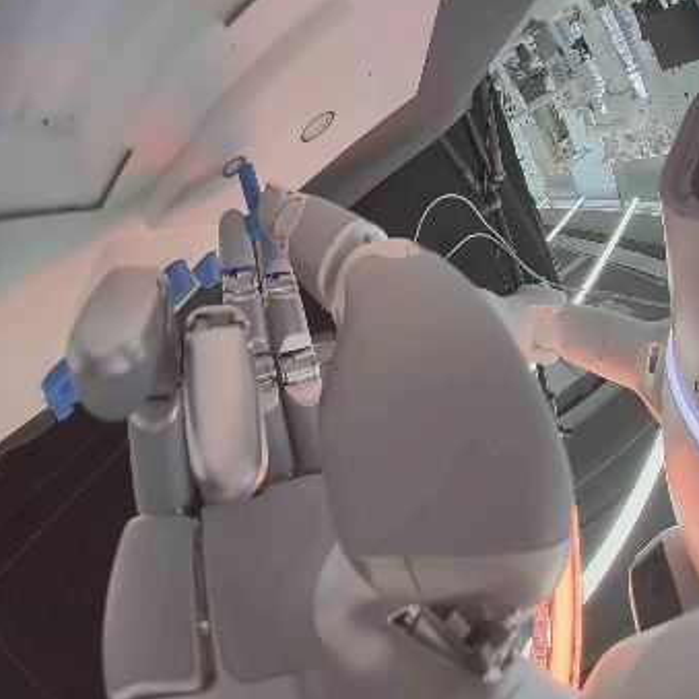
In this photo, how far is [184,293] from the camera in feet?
0.515

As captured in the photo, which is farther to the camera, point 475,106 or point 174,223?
point 475,106

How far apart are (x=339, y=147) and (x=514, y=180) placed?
1.373m

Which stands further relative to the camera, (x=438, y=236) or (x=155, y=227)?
(x=438, y=236)

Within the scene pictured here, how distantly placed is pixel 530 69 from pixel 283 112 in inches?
134.15

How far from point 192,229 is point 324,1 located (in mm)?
119

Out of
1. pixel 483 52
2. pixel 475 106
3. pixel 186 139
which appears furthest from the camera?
pixel 475 106

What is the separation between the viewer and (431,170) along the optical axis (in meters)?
0.579

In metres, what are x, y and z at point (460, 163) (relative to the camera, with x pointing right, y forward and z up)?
(0.268, 0.564, 0.346)

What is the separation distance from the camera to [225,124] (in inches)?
3.22

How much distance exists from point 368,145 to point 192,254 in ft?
0.629

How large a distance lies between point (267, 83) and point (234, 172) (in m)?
0.048

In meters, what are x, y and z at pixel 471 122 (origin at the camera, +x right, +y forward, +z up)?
(0.308, 0.552, 0.442)

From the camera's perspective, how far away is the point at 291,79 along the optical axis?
0.083m

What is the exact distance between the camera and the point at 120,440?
0.603 meters

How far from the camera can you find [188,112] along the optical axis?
6.6cm

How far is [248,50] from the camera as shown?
6.0 centimetres

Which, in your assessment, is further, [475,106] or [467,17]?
[475,106]

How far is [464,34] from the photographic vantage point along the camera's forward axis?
0.132m

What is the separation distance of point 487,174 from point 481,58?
41.4cm

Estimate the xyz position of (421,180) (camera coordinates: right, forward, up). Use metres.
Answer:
(0.172, 0.585, 0.314)

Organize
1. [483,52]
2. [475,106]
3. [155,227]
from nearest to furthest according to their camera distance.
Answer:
[155,227], [483,52], [475,106]

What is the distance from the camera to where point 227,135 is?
87 mm
